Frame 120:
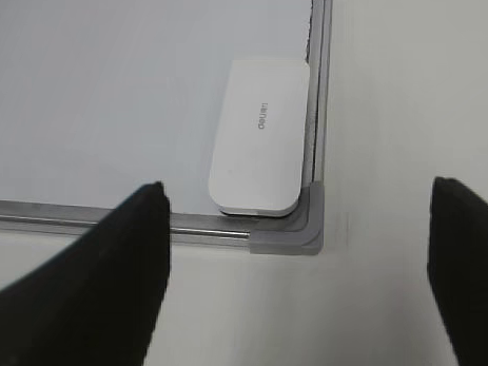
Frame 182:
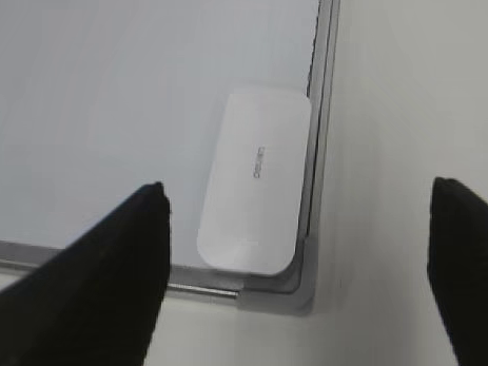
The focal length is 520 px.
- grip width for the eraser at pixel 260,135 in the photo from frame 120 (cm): 7
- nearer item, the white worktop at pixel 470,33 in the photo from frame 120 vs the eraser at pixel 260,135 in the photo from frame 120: eraser
